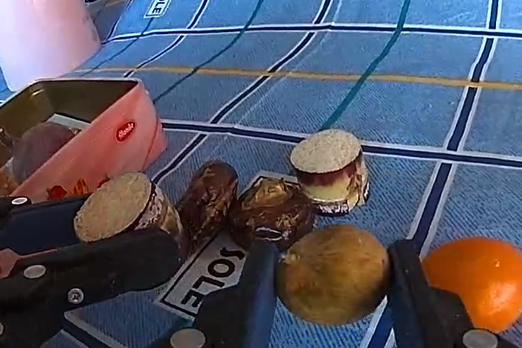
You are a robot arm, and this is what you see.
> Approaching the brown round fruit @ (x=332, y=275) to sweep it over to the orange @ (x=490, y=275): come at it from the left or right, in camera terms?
left
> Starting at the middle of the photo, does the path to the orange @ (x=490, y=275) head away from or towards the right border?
towards
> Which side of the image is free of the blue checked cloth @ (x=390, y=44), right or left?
left
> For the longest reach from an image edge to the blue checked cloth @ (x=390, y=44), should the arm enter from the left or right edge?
left
